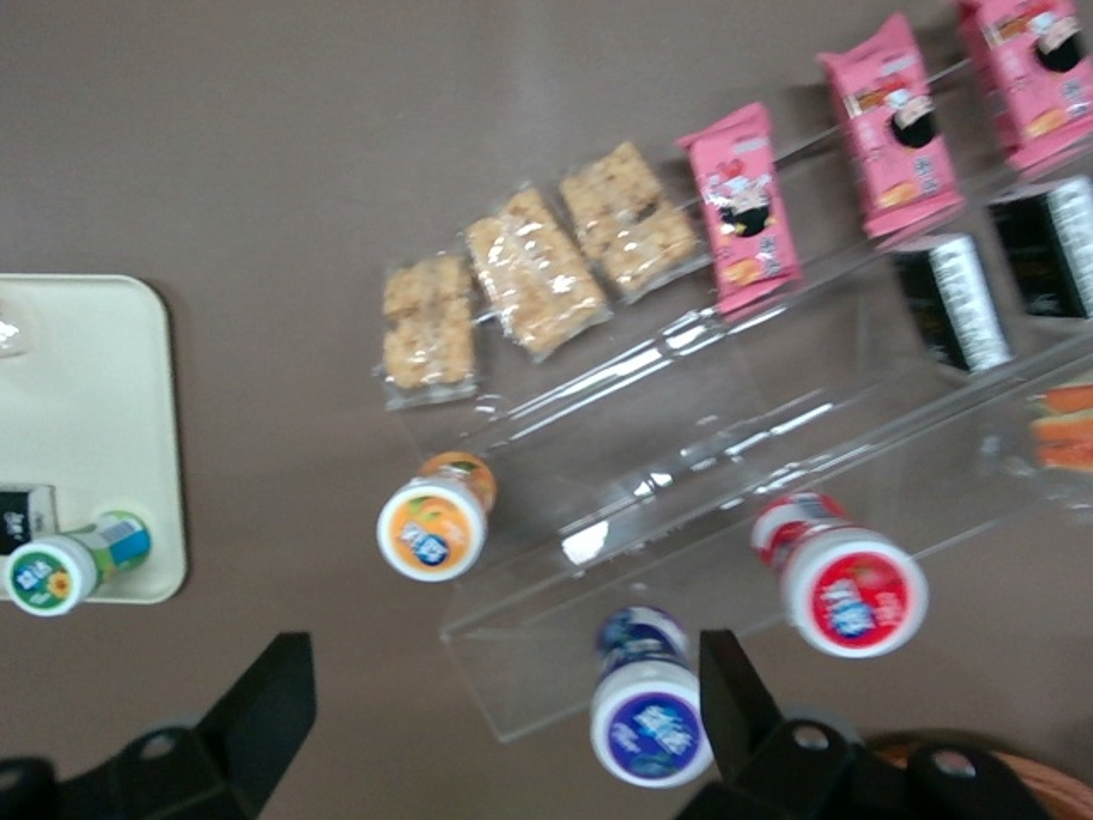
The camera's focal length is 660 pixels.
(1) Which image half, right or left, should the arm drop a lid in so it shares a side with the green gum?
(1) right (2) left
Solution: 2
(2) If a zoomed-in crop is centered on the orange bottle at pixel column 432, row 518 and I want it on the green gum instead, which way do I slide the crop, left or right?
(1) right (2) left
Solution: 2
